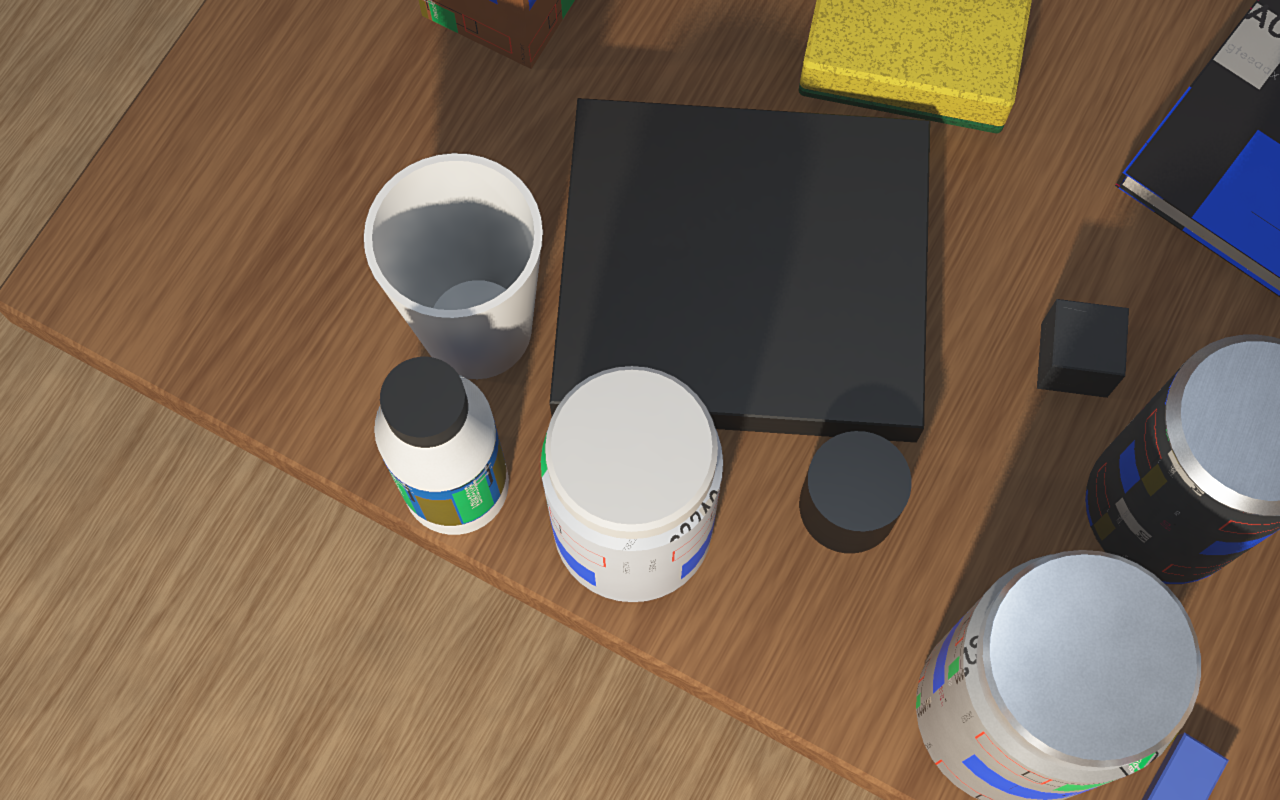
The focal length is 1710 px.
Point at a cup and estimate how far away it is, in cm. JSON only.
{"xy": [459, 259], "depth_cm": 71.7}
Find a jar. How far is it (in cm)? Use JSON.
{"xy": [632, 482], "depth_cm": 59.1}
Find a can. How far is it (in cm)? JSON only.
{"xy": [1195, 465], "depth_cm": 58.9}
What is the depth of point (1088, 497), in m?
0.70
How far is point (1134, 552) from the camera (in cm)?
67.5
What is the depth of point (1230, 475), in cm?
58.6
